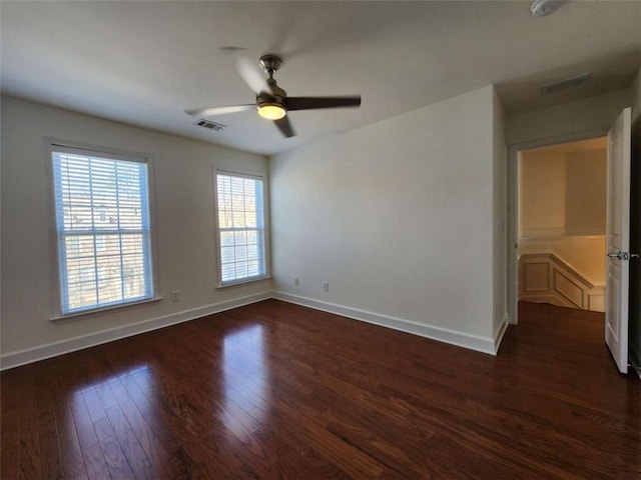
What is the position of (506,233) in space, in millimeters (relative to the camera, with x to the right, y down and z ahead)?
(2242, -79, 3254)

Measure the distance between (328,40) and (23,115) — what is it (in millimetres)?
2953

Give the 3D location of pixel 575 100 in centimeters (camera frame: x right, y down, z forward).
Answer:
(260, -142, 275)

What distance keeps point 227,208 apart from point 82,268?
6.25ft

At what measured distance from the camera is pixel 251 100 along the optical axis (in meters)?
2.64

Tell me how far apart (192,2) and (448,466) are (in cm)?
284

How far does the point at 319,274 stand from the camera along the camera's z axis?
4.06 metres

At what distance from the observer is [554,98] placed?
8.86 ft

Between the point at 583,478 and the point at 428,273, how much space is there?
1.84m

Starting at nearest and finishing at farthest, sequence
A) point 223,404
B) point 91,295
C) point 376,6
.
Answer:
point 376,6, point 223,404, point 91,295

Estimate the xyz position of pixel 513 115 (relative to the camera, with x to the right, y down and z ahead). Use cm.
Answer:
(224, -145, 314)

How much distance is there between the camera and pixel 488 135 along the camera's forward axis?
8.11ft

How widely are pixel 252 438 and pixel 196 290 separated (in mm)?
2646

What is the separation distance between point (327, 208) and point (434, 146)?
1627 millimetres

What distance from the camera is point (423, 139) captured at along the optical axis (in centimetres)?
290

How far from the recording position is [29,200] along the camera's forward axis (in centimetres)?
258

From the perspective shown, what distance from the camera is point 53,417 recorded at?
1.82 metres

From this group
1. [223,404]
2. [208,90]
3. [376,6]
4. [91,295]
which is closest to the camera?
[376,6]

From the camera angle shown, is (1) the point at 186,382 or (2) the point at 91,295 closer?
(1) the point at 186,382

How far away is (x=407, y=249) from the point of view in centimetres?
311

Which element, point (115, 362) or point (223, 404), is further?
point (115, 362)

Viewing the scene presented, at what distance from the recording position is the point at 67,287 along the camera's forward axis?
9.19 feet

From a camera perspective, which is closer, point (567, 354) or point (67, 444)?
point (67, 444)
